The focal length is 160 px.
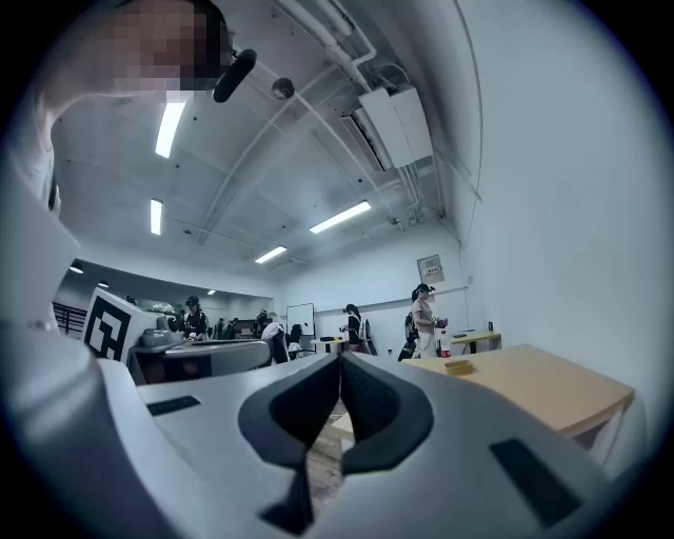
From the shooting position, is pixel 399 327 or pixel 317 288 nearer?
pixel 399 327

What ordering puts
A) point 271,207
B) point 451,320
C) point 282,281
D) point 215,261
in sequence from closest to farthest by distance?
point 451,320 < point 271,207 < point 215,261 < point 282,281

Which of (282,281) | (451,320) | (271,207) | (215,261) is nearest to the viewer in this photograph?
(451,320)

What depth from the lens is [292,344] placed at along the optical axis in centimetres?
382.7

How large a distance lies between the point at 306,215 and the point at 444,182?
279.4cm

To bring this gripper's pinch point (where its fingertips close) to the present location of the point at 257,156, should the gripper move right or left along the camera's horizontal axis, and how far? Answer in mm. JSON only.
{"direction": "left", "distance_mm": 1288}

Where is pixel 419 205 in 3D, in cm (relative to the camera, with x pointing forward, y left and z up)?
(285.0, -158.5, 134.6)

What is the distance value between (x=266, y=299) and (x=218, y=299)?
7.663 feet

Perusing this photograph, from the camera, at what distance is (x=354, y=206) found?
7.922ft

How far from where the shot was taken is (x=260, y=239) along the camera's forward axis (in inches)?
162.53

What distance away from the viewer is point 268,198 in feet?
9.279

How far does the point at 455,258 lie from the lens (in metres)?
2.734

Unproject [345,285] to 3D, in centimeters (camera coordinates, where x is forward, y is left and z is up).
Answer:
(412.5, -14.5, -33.8)

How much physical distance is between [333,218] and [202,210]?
299.2 centimetres

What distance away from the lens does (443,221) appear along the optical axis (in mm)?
2971

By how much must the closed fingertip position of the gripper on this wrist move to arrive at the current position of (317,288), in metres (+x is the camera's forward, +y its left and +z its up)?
(4.568, 0.674, -0.426)

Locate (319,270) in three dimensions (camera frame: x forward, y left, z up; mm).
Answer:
(4738, 625, 87)

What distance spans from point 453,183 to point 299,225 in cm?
324.6

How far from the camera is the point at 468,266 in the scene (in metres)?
2.508

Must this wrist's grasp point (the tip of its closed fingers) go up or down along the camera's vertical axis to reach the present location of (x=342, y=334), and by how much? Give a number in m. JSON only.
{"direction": "down", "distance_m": 1.528}

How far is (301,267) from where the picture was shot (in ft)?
17.176

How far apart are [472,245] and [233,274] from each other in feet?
19.975

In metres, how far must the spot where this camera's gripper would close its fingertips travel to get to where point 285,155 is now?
2.693

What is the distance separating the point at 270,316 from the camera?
18.470 feet

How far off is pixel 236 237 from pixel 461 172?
16.234ft

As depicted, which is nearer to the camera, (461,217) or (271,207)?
(461,217)

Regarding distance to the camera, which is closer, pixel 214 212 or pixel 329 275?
pixel 214 212
